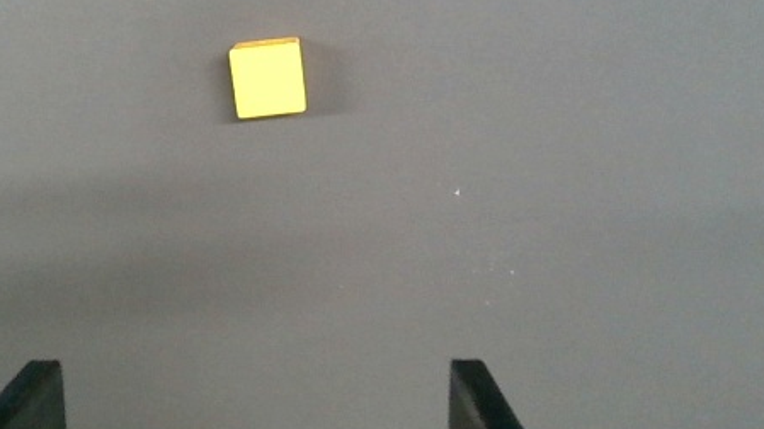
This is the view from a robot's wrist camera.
Hey, how wide's the block in cm? Roughly is fine.
=> about 5 cm
what is distance of the block to the camera
Use cm. Roughly is fine.
=> about 48 cm
